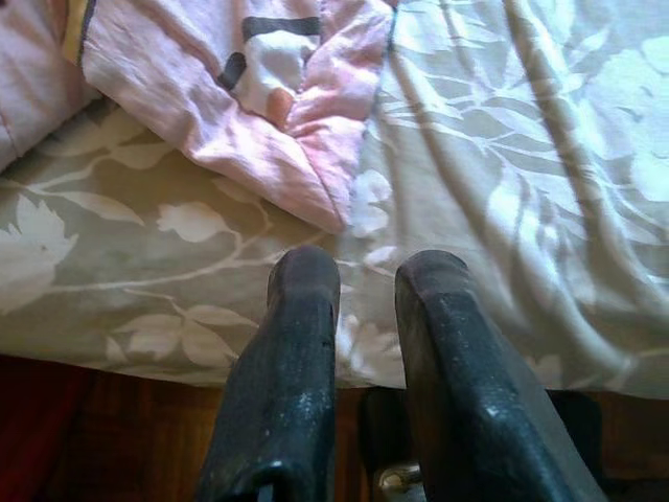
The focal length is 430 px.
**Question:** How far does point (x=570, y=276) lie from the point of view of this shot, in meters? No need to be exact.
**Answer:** ~0.24 meters.

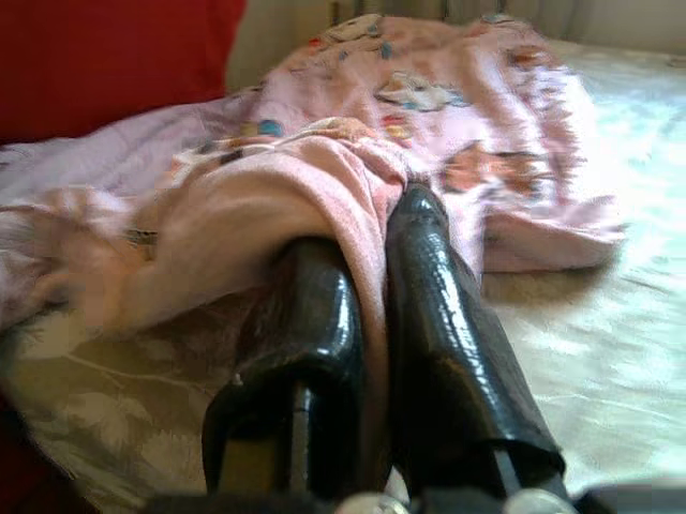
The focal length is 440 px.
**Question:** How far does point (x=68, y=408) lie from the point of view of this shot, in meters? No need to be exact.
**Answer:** ~0.26 meters.

